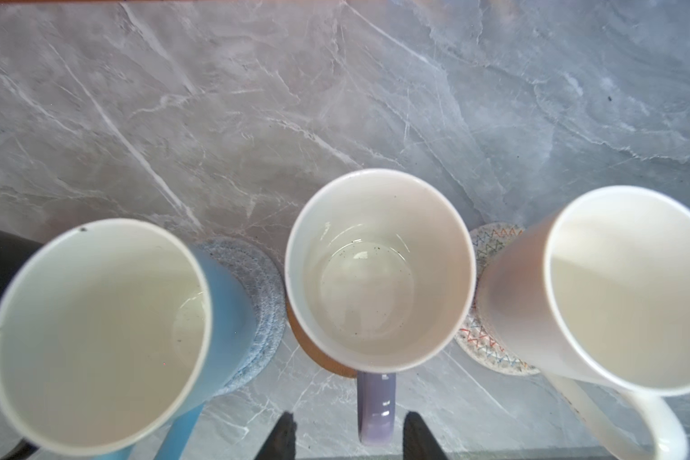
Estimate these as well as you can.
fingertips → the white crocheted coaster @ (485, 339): 15.9 cm
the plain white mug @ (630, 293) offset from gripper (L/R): 15.7 cm right
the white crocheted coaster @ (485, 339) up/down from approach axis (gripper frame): 6.0 cm down
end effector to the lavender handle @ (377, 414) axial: 3.1 cm
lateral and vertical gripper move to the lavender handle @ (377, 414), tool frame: 1.3 cm right; 3.3 cm down
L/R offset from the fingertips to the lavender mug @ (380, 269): 2.4 cm right
